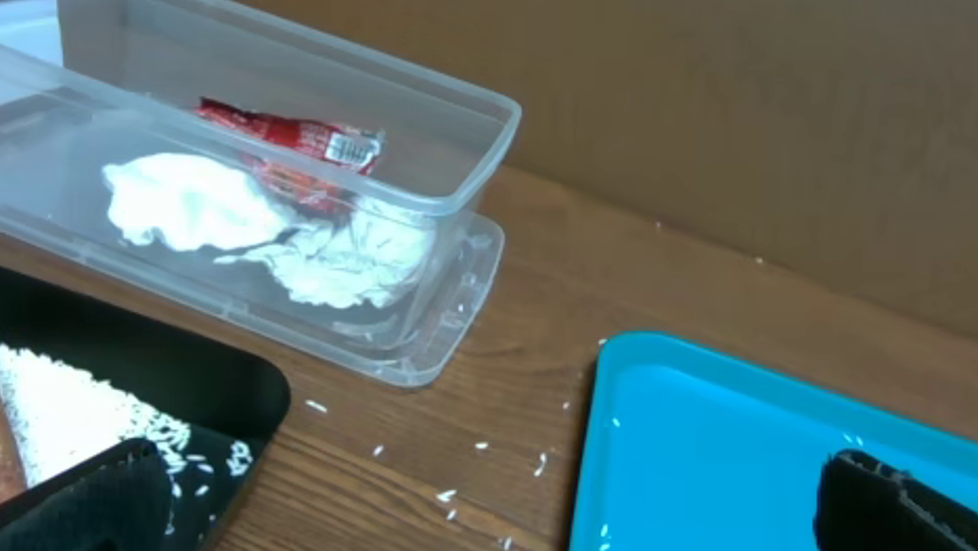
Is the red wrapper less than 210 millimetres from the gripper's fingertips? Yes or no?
No.
